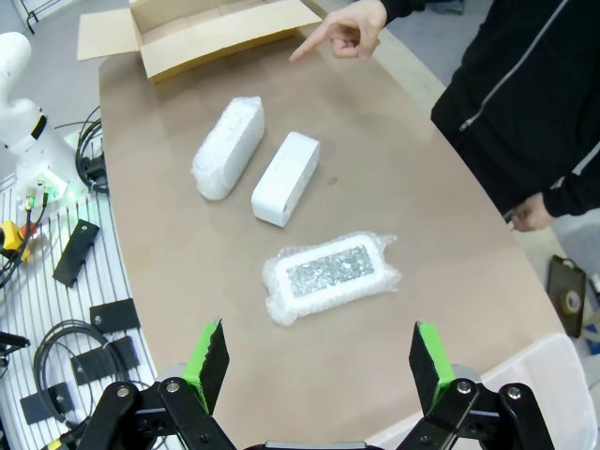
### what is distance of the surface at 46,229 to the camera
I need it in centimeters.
66.2 centimeters.

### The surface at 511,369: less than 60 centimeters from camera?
Yes.

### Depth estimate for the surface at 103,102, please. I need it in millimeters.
629 millimeters.

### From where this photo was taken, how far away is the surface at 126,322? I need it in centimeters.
57.3 centimeters.

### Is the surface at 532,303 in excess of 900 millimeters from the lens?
No.

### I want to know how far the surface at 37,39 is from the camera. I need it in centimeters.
225.2 centimeters.

